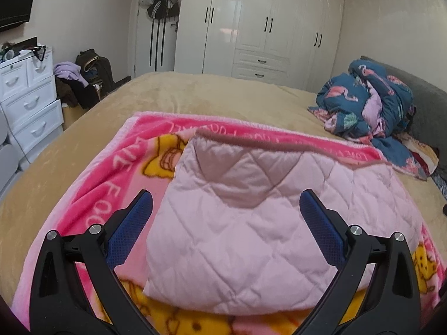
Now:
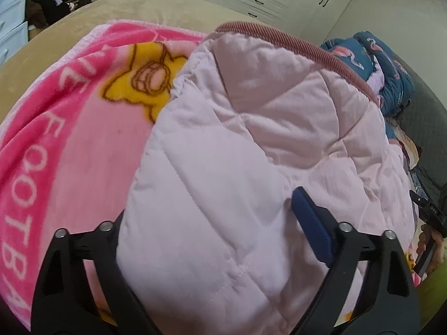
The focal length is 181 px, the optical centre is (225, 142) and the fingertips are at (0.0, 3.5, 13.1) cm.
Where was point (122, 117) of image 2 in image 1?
[156, 185]
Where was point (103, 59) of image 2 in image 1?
[139, 149]
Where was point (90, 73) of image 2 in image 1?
[132, 159]
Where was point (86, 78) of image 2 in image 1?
[130, 162]
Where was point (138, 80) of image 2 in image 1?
[164, 162]
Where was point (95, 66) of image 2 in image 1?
[134, 154]
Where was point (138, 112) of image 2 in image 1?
[165, 182]
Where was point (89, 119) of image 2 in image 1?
[136, 187]
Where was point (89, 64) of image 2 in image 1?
[130, 153]
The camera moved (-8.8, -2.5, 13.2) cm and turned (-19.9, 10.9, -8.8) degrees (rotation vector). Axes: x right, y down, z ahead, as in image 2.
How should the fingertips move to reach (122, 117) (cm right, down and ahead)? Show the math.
Same point in image 1: (156, 185)
Lens distortion: too large to triangulate
Estimated depth ≈ 19.9 cm
Right of the camera ≈ -12.8 cm
Down from the camera ≈ -3.2 cm
Offset = (right, down, depth) - fingertips = (-12.8, -3.2, 19.9) - (0.0, 3.5, 13.1) = (-12.8, -6.7, 6.8) cm
Between the fingers? no
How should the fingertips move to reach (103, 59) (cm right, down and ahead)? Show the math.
Same point in image 1: (139, 149)
Lens distortion: too large to triangulate
Estimated depth ≈ 20.7 cm
Right of the camera ≈ -18.5 cm
Down from the camera ≈ -12.6 cm
Offset = (right, down, depth) - fingertips = (-18.5, -12.6, 20.7) - (0.0, 3.5, 13.1) = (-18.5, -16.1, 7.6) cm
Between the fingers? no
